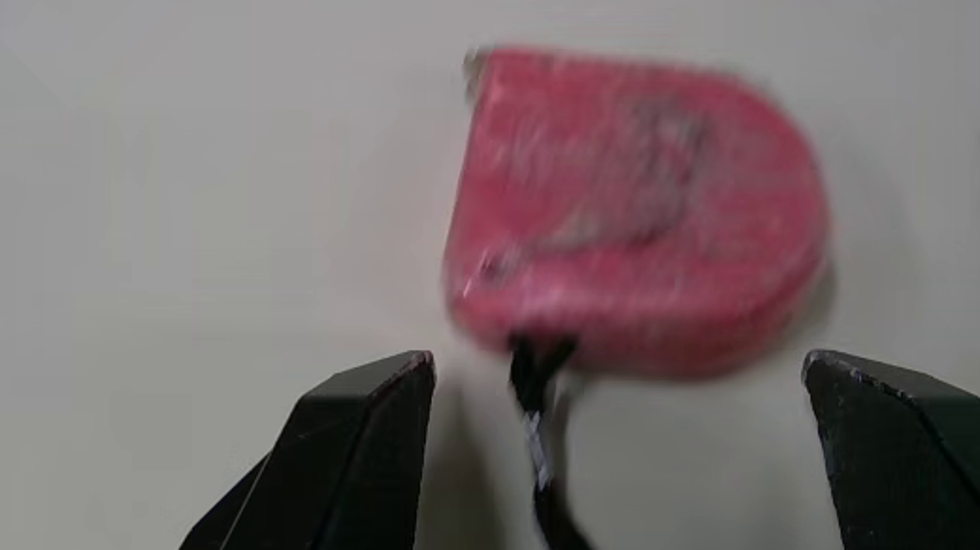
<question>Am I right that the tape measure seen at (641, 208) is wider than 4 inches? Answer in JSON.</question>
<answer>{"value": false}</answer>
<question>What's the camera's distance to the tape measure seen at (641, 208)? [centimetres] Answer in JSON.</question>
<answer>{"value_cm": 11.4}</answer>
